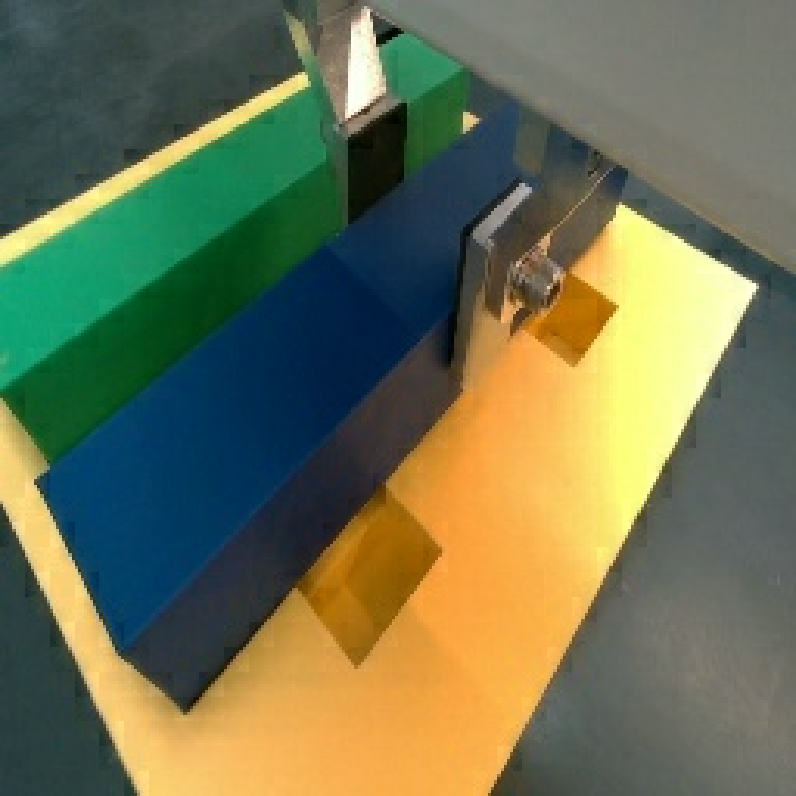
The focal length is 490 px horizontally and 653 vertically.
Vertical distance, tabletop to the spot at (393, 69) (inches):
3
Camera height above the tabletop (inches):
7
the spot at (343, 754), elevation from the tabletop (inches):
2
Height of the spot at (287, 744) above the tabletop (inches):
2
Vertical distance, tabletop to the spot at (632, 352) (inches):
2
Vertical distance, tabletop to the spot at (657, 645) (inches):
0
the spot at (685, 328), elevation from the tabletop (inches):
2
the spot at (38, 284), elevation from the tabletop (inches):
3
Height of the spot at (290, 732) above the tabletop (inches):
2
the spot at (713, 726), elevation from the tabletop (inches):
0
